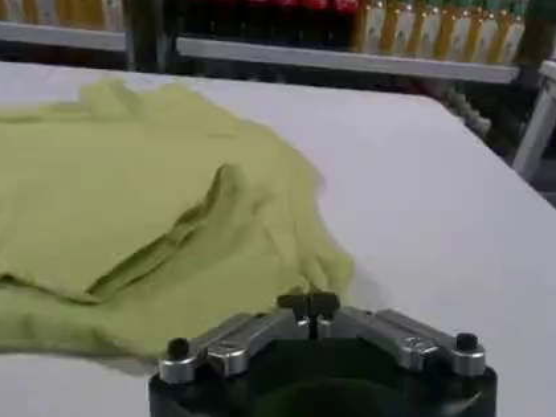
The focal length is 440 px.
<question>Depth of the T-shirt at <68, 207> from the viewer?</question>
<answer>31.5 cm</answer>
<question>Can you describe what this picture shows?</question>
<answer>A gripper with closed jaws is in front of a yellow-green piece of clothing or cloth lying on a white table, with shelves of bottles in the background.</answer>
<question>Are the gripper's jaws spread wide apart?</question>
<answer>No, the tips of the jaws are together.</answer>
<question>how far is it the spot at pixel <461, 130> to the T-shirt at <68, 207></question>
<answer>46.1 cm</answer>
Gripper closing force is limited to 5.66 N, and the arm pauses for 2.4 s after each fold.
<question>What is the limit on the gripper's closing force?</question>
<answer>The gripper's closing force is limited to 5.66 N.</answer>
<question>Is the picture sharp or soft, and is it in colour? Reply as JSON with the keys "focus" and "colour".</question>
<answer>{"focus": "soft", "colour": true}</answer>
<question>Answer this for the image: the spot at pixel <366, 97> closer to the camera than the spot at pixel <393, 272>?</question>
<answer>Nope</answer>
